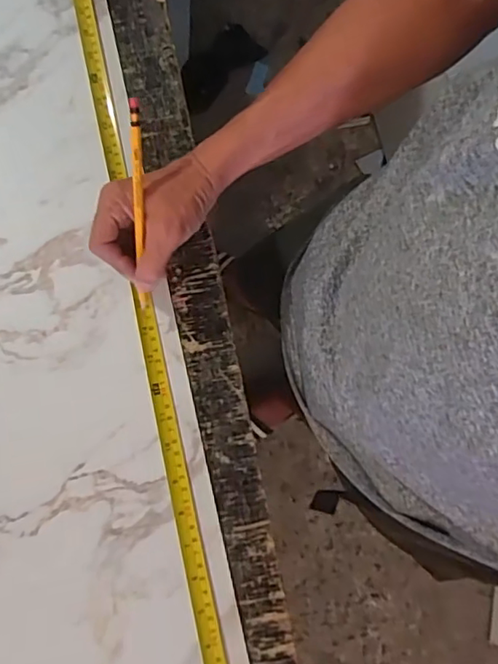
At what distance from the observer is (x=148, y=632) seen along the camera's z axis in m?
0.476

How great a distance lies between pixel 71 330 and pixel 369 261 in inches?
10.37

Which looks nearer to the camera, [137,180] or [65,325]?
[137,180]

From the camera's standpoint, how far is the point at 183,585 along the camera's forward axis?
486 millimetres

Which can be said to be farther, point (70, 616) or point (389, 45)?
point (70, 616)

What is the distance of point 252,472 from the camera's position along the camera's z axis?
0.508 metres

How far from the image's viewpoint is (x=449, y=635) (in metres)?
1.397

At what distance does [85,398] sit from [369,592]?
1096 millimetres

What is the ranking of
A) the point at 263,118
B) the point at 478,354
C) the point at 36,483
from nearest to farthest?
the point at 478,354
the point at 263,118
the point at 36,483

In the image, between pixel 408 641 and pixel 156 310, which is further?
pixel 408 641

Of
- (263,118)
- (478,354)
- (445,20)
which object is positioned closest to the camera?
(478,354)

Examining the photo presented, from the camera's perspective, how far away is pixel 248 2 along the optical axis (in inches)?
55.59

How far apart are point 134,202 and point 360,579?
1.185 m

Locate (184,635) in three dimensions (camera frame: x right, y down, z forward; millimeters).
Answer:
(-55, 239, 476)

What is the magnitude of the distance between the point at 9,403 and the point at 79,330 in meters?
0.088

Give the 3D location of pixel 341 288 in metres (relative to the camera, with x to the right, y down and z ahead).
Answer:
(0.069, -0.036, 0.452)

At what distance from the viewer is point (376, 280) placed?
0.381 m

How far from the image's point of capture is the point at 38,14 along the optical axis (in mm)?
516

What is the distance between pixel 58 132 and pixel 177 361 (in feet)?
0.815

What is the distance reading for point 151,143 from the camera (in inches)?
20.62

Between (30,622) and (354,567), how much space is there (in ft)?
3.371

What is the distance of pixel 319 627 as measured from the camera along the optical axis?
4.417 ft

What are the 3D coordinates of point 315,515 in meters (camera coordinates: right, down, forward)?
(0.138, 0.405, 1.360)
